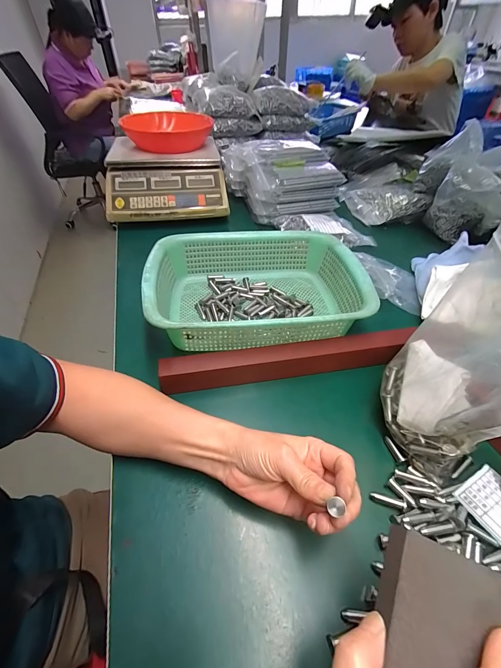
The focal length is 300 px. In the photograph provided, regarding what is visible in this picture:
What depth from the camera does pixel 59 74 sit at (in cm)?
146.5

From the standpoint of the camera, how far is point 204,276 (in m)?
0.505

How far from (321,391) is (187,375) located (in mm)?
164

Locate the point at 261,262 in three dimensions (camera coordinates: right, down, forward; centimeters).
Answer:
(2.0, -12.4, 51.8)

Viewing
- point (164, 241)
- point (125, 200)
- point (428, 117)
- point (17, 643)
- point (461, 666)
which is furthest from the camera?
point (428, 117)

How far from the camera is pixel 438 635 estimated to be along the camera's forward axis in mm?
149

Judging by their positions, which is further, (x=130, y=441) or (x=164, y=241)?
(x=164, y=241)

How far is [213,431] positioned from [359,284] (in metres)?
0.276

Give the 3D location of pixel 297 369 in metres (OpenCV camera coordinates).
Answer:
(0.059, 0.045, 0.374)

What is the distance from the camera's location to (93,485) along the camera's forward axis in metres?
0.490

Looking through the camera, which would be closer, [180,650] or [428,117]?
[180,650]

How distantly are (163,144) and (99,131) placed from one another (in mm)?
1467

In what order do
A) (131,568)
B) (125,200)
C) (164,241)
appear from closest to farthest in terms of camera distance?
(131,568) → (164,241) → (125,200)

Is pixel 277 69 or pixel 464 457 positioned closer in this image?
pixel 464 457

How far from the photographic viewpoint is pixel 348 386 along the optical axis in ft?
1.214

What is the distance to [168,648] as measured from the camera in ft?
0.684

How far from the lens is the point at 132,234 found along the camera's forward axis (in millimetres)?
639

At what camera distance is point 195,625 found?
8.56 inches

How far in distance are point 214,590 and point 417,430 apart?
222 mm

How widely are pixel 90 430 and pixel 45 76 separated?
2017 mm

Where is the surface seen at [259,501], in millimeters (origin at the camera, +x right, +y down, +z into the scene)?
(8, 140, 248)

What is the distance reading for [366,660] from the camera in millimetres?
143

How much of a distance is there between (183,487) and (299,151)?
703mm
